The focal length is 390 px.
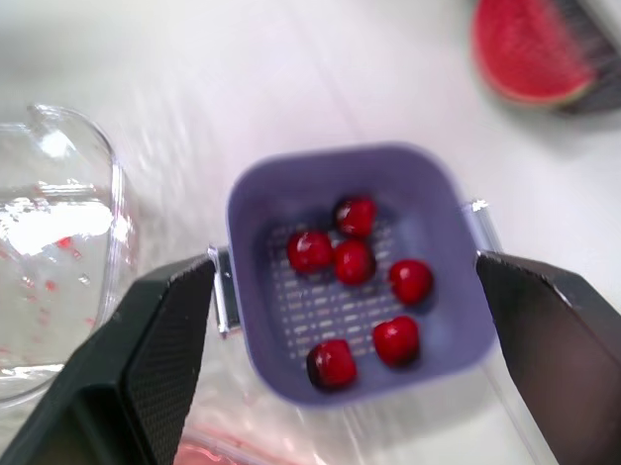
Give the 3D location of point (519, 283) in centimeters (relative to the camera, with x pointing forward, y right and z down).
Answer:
(8.2, 4.4, 1.1)

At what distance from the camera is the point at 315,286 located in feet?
0.855

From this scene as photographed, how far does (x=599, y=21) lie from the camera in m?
0.333

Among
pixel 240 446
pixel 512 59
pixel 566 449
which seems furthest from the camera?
pixel 512 59

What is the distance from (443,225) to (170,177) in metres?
0.189

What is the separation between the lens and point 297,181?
244 millimetres

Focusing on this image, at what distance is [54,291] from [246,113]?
180mm

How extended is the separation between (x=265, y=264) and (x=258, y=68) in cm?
16.5

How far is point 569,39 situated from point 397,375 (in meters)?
0.275

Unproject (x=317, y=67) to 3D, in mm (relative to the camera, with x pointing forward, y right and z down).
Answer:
(324, 6, -138)

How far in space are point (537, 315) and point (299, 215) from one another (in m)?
0.203

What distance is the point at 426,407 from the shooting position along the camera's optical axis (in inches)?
9.58

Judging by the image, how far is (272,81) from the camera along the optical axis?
12.35 inches

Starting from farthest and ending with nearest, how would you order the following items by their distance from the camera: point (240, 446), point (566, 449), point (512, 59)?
point (512, 59) > point (240, 446) > point (566, 449)

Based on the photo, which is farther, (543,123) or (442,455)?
(543,123)

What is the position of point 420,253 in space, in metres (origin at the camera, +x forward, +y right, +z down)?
(0.270, 0.076, 0.015)

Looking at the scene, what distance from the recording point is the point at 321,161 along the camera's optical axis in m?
0.234

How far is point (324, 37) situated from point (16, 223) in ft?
0.902

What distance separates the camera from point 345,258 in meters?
0.249

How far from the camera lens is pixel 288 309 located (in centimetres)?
25.4

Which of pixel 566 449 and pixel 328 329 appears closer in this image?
pixel 566 449

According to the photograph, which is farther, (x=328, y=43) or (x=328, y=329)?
(x=328, y=43)

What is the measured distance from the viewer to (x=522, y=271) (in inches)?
3.16
